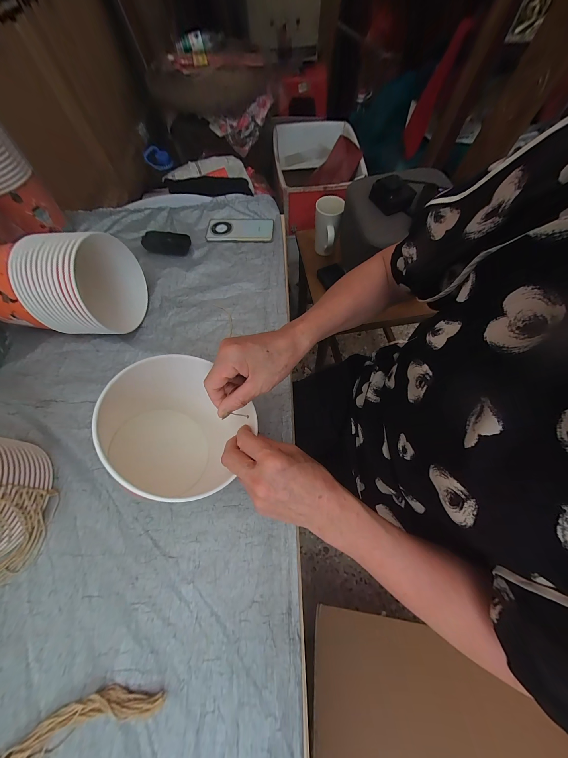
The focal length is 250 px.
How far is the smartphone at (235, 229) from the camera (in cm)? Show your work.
Opposite edges: (207, 230), (273, 230)
Real size across the line of sight ~ 16.4 cm
Size in the image = 273 - 207 = 66 px
Distance from the camera = focal length * real size / size in the image = 250 * 16.4 / 66 = 62.1 cm
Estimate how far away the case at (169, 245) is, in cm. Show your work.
Opposite edges: (140, 241), (190, 246)
Real size across the line of sight ~ 11.8 cm
Size in the image = sqrt((190 - 140)**2 + (246 - 241)**2) = 50 px
Distance from the camera = focal length * real size / size in the image = 250 * 11.8 / 50 = 59.0 cm
